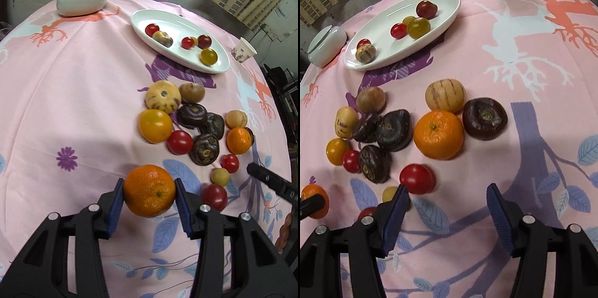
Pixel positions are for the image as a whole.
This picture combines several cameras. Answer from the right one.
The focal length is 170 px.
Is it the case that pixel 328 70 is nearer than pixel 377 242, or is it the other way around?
pixel 377 242

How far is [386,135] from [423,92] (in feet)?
0.24

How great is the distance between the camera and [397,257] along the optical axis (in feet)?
0.50

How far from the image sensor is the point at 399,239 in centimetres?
15.7

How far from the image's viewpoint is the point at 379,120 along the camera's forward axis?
0.19 m

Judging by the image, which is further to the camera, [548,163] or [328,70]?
[328,70]

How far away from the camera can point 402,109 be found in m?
0.18

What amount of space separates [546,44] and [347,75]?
1.167 feet

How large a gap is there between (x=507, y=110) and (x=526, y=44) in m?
0.11

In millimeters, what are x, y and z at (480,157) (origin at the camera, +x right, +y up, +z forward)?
(31, -8, 160)

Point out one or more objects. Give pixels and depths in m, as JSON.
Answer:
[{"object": "white lidded bowl", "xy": [326, 42], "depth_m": 0.297}, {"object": "red tomato", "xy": [417, 179], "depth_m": 0.149}]

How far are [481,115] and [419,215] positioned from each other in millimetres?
116

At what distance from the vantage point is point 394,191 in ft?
0.51

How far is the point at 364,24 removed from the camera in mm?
340

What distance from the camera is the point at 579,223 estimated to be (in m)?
0.11

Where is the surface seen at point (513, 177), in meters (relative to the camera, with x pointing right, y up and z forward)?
(0.060, -0.027, 0.145)

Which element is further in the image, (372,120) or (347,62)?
(347,62)

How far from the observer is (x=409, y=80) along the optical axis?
0.21m
